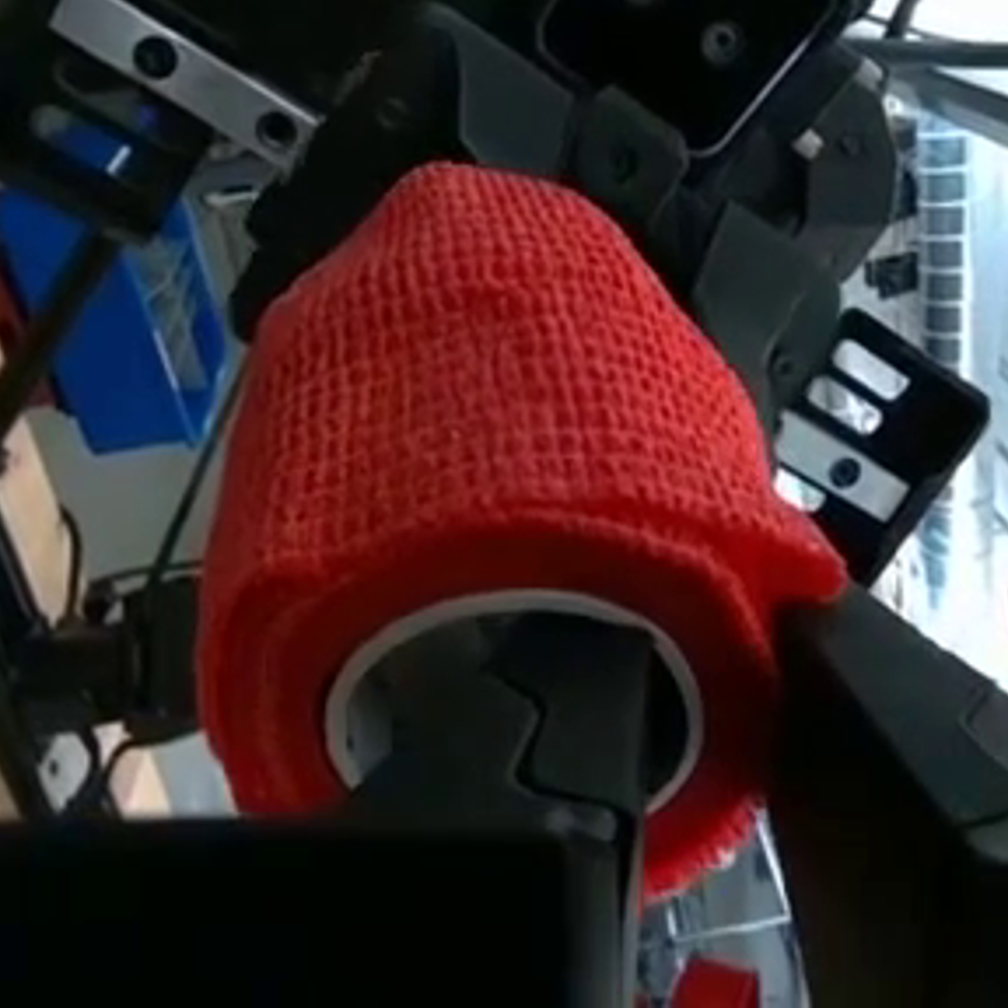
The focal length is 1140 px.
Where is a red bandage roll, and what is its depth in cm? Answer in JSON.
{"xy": [498, 463], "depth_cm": 8.6}
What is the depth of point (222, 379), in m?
2.38
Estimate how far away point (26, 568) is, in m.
0.72
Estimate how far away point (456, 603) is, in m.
0.08
